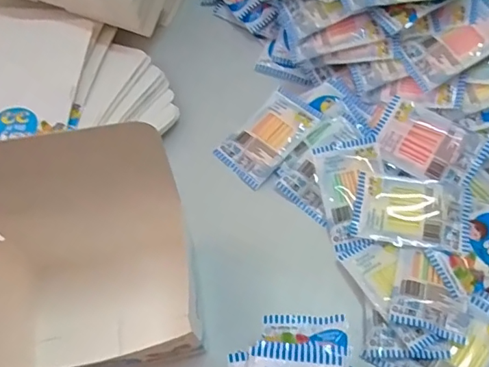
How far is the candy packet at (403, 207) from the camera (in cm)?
44.0
